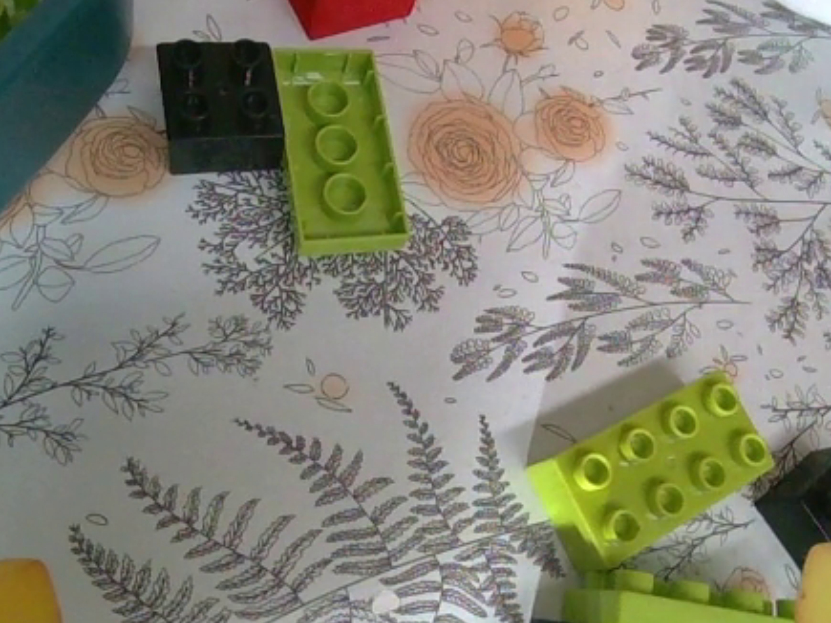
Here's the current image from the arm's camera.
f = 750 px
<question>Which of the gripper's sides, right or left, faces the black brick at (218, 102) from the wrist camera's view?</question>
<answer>left</answer>
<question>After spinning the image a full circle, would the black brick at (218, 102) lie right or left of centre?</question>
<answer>left</answer>
